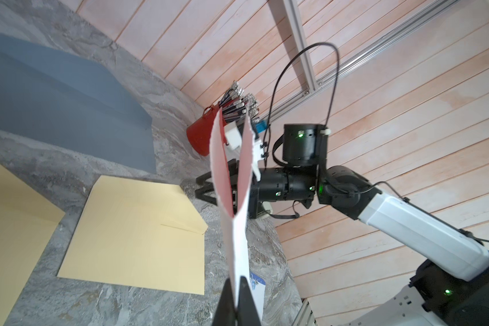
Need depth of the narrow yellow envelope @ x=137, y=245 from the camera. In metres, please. 0.28 m.
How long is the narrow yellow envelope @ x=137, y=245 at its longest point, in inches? 8 in.
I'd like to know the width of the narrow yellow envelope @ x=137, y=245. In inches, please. 6 in.
